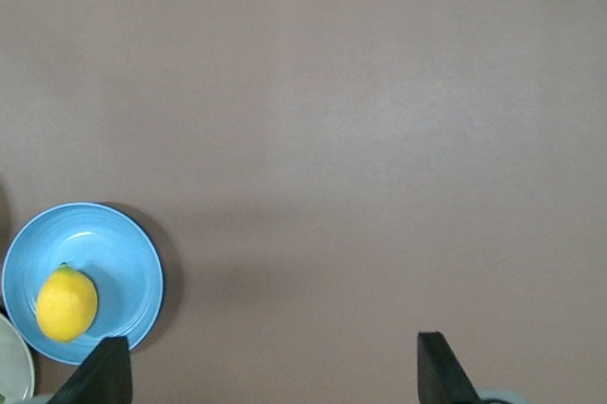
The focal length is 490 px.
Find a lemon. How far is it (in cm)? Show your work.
Location: (68, 293)
Edges: (40, 291), (93, 321)
Size in pixels = sqrt((93 - 40)^2 + (321 - 291)^2) = 61 px
Physical size ≈ 6.9 cm
Depth = focal length * physical size / size in pixels = 490 * 6.9 / 61 = 55.4 cm
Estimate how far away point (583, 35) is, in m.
0.591
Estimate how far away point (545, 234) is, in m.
0.592
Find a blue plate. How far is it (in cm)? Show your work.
Location: (93, 237)
Edges: (5, 303), (159, 258)
Size in pixels = sqrt((159 - 5)^2 + (303 - 258)^2) = 160 px
Physical size ≈ 19.7 cm
Depth = focal length * physical size / size in pixels = 490 * 19.7 / 160 = 60.3 cm
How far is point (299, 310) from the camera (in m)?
0.603
